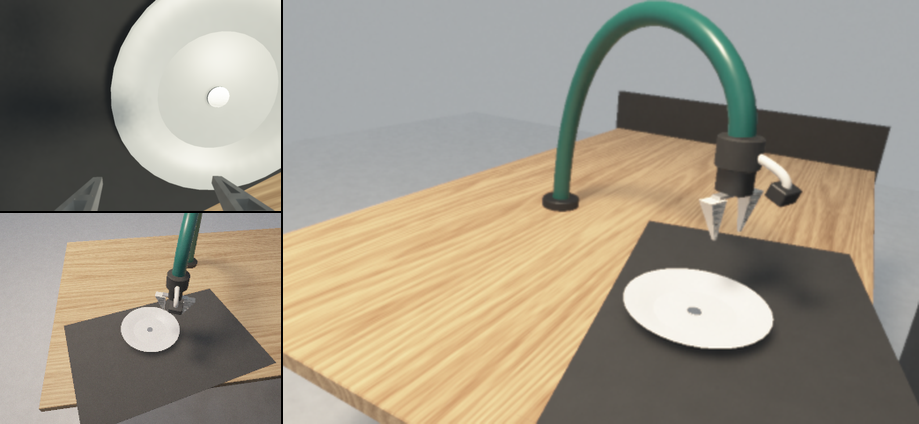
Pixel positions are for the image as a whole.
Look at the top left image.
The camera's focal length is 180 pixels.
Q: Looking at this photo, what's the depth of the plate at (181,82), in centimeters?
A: ~19.2 cm
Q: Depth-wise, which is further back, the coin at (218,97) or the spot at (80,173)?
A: the spot at (80,173)
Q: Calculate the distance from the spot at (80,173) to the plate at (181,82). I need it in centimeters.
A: ~17.2 cm
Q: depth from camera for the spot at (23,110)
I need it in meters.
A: ~0.205 m
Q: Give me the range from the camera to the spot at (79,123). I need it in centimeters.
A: ~21.1 cm
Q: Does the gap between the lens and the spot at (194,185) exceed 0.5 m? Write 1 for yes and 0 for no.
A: 0
